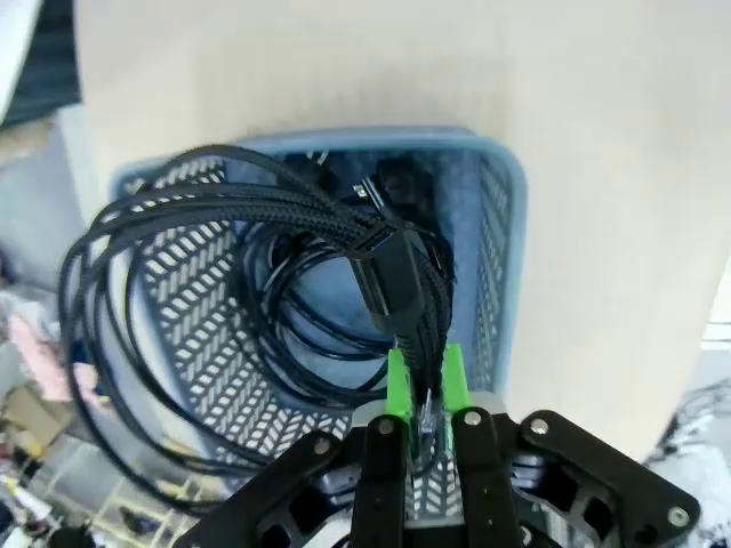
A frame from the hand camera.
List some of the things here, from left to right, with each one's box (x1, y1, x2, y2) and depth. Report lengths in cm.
- pink cloth: [9, 314, 99, 404]; 169.5 cm
- blue plastic basket: [115, 127, 527, 516]; 28.6 cm

